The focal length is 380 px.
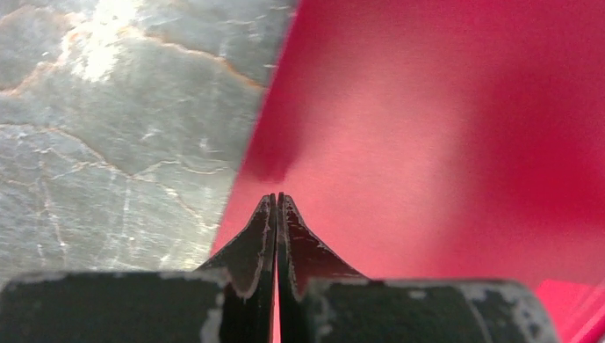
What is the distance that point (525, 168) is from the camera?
18.5 cm

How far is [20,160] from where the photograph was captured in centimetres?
13.8

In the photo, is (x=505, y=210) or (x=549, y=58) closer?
(x=549, y=58)

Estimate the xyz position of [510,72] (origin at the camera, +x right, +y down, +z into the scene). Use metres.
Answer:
(0.085, -0.041, 0.159)

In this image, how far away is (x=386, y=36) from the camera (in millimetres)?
142

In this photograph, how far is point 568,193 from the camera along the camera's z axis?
0.198m

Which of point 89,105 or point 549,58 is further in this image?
point 549,58

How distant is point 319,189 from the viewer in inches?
6.67

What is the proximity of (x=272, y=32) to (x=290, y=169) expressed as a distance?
0.185ft

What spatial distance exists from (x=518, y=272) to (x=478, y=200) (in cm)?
6.4

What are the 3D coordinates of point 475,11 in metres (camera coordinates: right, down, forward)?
(0.065, -0.060, 0.143)

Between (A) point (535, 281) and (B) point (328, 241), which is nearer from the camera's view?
(B) point (328, 241)

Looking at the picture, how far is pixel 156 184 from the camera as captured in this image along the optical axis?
0.502 ft

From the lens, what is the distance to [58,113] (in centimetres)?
13.2

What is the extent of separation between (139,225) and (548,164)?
0.191 m

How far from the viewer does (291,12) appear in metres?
0.131

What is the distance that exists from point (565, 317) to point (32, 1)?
0.321 metres

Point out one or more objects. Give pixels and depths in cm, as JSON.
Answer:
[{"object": "grey marbled table", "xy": [80, 122], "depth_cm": 13.5}]
